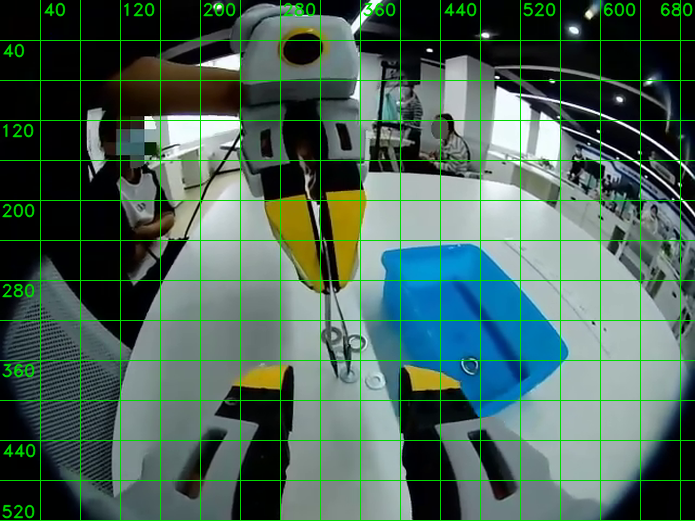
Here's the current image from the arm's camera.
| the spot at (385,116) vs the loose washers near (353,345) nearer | loose washers near (353,345) |
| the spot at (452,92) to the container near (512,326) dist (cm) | 459.5 |
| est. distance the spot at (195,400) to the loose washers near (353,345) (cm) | 14.8 |
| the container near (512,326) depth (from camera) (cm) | 17.8 |
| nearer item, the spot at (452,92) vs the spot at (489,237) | spot at (489,237) |
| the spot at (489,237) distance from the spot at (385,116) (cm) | 166.4 |
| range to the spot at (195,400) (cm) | 13.2 |
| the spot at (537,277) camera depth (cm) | 27.5 |
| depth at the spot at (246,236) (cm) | 34.3 |
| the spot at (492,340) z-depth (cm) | 18.8 |
